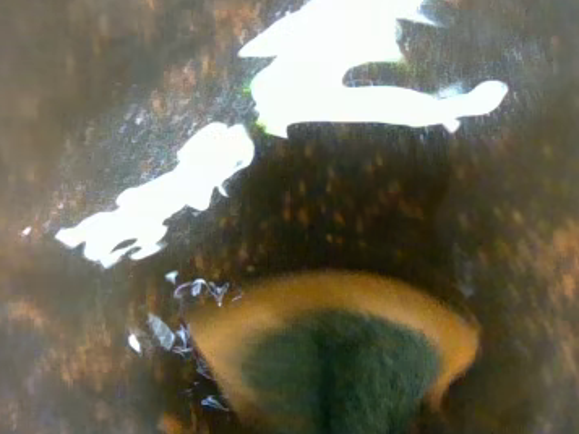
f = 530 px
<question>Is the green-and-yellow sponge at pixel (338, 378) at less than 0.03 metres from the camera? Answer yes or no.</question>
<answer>no</answer>
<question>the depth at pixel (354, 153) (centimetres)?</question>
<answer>9.0</answer>
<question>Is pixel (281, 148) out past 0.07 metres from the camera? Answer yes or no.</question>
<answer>yes</answer>
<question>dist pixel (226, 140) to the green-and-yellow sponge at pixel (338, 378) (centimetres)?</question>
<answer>4.4</answer>
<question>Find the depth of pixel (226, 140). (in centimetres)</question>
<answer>9.3</answer>
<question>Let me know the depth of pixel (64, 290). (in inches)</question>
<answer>4.1</answer>
